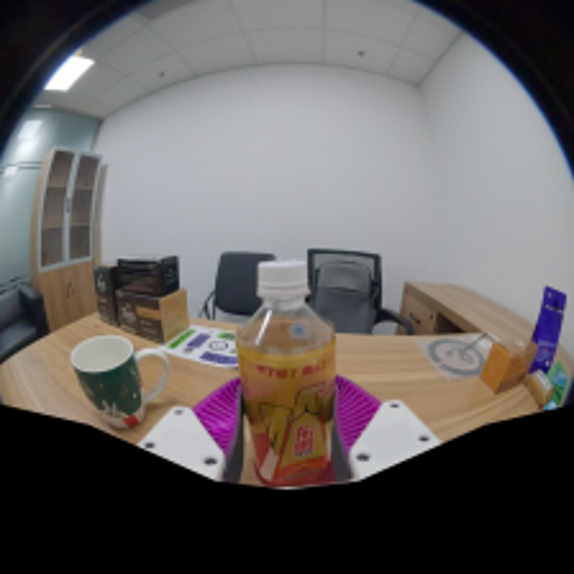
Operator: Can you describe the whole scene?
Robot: This is a wide-angle view of an office with plain white walls and a wooden desk. A bottle with a yellow and red label is in front, with a green and white mug, dark boxes and some printed paper on the left and small colorful packages on the right. Behind the desk are dark office chairs, and a wooden cabinet with glass doors stands at the left.
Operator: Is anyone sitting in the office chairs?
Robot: No, they're empty.
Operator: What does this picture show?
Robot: A plastic drink bottle with a white cap is held close to the camera above a wooden desk in an office.
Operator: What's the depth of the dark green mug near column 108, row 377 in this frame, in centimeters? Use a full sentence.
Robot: The camera sees the dark green mug near column 108, row 377 at a depth of 15 cm.
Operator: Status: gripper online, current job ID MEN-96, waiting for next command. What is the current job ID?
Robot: MEN-96
